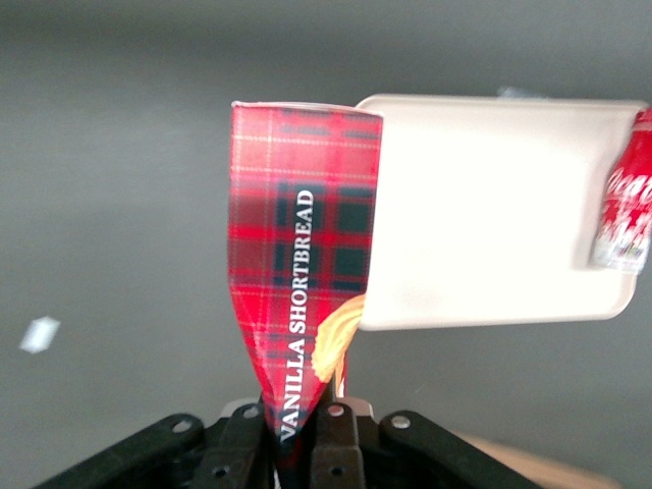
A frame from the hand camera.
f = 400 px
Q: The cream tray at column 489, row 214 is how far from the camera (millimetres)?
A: 479 mm
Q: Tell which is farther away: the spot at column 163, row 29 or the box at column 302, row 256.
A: the spot at column 163, row 29
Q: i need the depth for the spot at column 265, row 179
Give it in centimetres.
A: 10.3 cm
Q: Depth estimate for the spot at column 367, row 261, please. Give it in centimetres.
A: 10.6 cm
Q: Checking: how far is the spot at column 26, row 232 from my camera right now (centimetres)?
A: 41.6 cm
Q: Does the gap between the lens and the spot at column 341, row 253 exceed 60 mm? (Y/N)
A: Y
